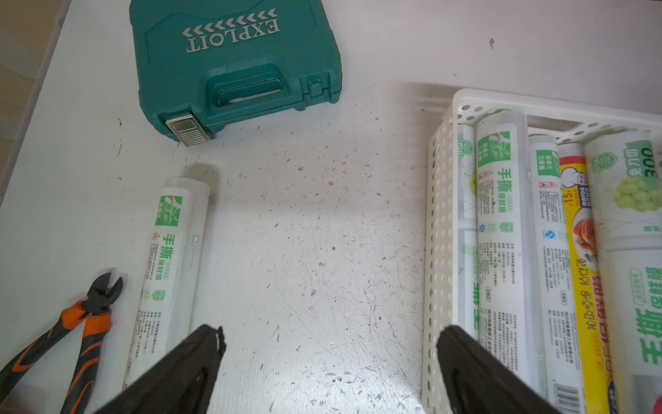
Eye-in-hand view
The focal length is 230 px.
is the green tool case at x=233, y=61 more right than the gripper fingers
No
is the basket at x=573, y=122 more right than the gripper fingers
Yes
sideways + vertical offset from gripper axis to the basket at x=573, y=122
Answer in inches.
It's 11.0 in right and 1.9 in up.
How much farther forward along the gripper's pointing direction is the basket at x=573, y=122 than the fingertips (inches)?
Close to 8.4 in.
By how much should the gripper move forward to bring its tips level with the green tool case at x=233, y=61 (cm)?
26.0 cm or so.
